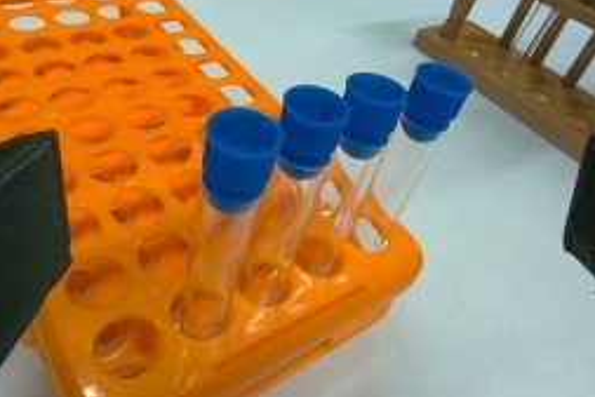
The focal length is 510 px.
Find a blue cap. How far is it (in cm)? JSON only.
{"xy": [241, 130], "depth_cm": 10.7}
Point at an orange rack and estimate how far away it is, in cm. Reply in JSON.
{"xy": [78, 57], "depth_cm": 23.9}
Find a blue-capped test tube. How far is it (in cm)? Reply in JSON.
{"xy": [372, 92], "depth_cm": 13.4}
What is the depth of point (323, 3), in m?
0.452
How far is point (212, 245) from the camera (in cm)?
12.2
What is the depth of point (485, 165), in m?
0.312
